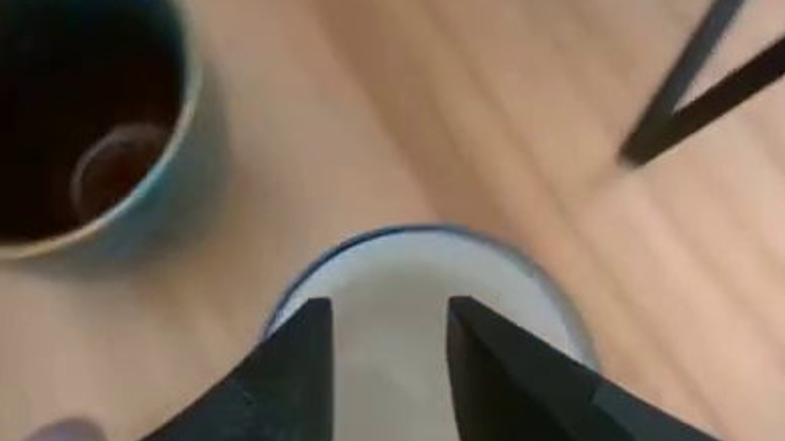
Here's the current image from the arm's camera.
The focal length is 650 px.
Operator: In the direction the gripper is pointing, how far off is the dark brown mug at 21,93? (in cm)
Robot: 13.4
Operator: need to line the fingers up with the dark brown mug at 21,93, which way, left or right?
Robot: left
